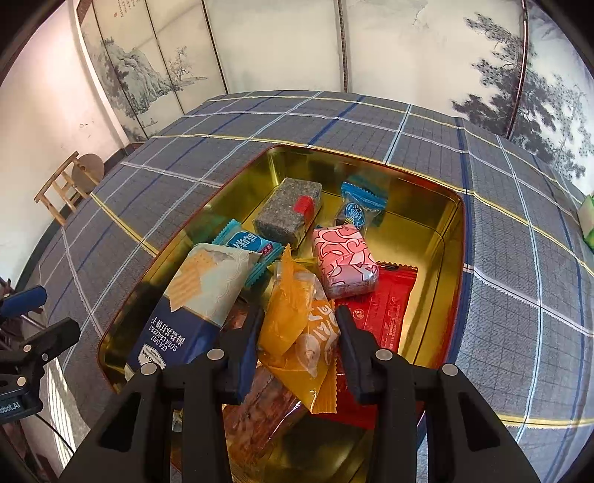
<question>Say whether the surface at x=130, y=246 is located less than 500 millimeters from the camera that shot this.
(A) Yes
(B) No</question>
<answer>A</answer>
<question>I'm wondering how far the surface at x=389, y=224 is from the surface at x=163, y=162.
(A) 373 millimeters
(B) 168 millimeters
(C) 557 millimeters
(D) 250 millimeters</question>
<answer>A</answer>
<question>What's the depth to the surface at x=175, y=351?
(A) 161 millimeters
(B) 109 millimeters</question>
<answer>B</answer>
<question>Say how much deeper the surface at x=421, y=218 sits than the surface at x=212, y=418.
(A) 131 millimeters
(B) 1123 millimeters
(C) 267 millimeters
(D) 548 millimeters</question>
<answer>A</answer>
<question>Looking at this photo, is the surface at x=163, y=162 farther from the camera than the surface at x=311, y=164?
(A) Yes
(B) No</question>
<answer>A</answer>
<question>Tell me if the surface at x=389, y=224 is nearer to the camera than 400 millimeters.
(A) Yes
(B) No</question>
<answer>A</answer>
